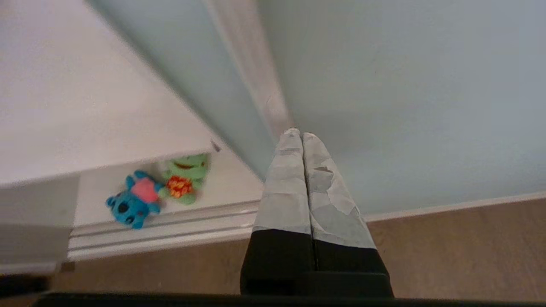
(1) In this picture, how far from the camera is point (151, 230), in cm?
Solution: approx. 90.2 cm
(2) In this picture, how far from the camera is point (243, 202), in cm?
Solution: approx. 88.6 cm
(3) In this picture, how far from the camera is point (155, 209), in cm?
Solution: approx. 87.0 cm
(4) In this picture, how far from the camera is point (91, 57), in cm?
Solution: approx. 51.9 cm
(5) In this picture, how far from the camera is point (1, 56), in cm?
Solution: approx. 56.1 cm
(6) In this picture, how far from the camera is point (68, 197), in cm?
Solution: approx. 94.4 cm
